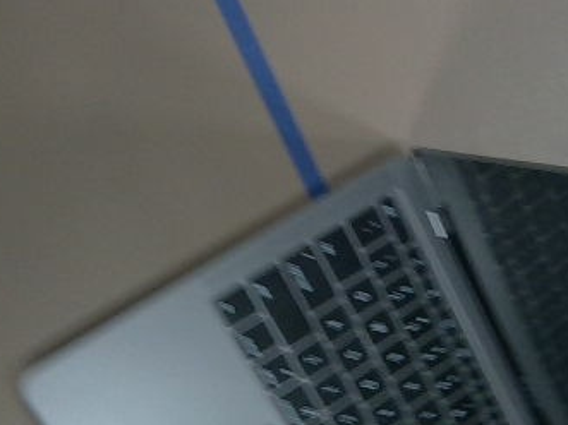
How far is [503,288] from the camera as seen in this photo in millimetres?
388

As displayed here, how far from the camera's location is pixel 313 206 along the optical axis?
0.38 m

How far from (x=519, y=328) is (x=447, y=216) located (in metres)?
0.07

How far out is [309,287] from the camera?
38.8cm

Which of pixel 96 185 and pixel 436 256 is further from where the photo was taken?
pixel 436 256

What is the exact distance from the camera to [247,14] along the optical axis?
1.195 feet

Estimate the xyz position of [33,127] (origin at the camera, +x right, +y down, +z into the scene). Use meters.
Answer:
(-0.108, -0.037, 0.353)

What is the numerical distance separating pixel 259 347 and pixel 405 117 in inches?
5.23

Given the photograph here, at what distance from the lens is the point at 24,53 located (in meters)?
0.35

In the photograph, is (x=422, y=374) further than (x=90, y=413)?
Yes

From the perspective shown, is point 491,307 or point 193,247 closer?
point 193,247

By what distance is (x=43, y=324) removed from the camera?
14.49 inches

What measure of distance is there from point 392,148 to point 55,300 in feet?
0.57

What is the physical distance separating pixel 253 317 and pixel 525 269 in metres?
0.13

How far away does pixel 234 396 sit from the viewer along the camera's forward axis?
1.275 ft

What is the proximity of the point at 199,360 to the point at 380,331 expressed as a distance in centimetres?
9.1

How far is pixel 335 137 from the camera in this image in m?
0.38

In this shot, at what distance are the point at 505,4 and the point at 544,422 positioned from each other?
225 millimetres

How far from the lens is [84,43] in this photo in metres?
0.35

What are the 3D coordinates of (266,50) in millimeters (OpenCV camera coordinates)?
(-8, -74, 369)

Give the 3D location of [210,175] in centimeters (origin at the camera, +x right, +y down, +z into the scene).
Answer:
(-3.4, -1.7, 37.3)
